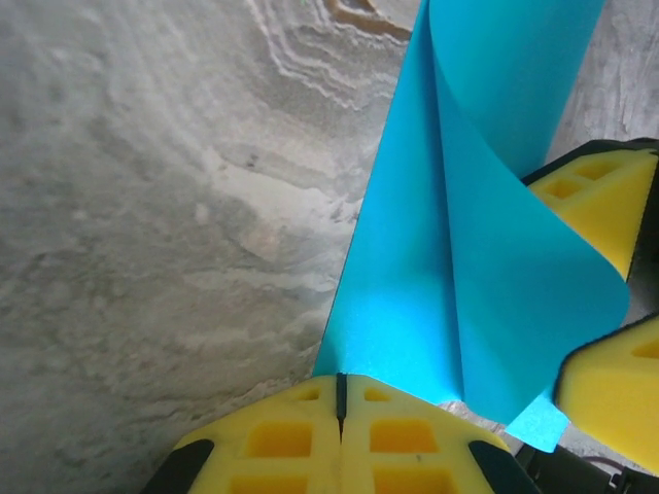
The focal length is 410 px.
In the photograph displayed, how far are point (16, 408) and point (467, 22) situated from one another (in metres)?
0.103

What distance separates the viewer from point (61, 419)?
0.050 m

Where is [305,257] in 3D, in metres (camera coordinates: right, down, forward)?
(-0.005, 0.002, 0.073)

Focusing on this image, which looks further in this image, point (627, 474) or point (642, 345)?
point (627, 474)

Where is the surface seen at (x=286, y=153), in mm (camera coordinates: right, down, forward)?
(-7, -14, 62)

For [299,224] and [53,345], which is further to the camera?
[299,224]

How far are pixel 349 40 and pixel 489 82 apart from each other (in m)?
0.055

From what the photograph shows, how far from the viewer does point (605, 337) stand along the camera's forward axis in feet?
0.251

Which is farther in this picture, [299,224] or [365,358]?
[365,358]

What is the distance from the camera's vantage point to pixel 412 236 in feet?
0.319

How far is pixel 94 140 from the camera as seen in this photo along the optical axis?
0.141 ft

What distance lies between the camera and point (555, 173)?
0.126 metres

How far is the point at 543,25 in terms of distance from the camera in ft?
0.375

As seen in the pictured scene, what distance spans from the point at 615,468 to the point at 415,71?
0.456 m

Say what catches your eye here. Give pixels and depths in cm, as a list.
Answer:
- paper [453,269]: 10.9 cm

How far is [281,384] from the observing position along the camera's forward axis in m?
0.080

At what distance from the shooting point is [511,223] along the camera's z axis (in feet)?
0.292

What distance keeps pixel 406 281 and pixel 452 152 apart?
3.3cm
